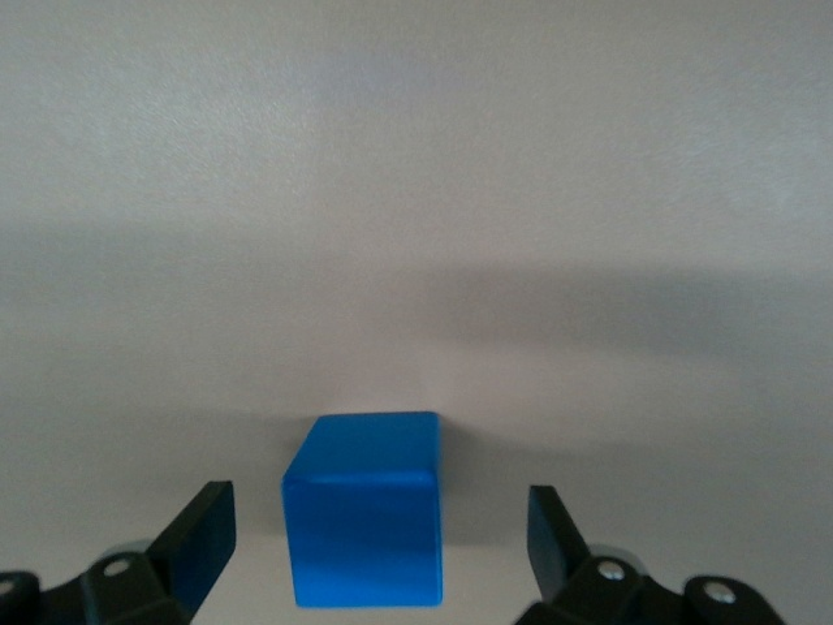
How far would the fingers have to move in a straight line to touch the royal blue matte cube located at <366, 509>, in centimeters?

0.8cm

